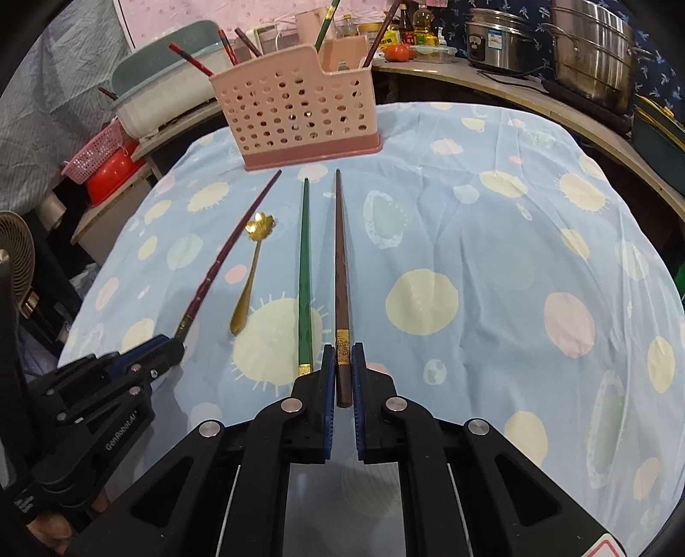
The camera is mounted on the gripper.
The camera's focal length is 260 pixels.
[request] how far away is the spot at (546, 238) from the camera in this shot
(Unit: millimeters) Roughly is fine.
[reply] approx. 166 mm
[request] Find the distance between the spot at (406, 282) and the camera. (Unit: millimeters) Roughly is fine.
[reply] approx. 171 mm
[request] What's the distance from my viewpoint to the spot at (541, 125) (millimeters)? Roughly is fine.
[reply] approx. 267 mm
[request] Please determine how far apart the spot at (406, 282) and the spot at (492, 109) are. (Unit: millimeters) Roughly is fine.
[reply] approx. 383 mm
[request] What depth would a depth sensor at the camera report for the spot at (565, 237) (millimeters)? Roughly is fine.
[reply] approx. 163 mm
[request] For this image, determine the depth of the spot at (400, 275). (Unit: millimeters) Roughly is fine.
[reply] approx. 175 mm
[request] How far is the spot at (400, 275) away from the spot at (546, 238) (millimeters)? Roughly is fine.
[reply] approx. 130 mm
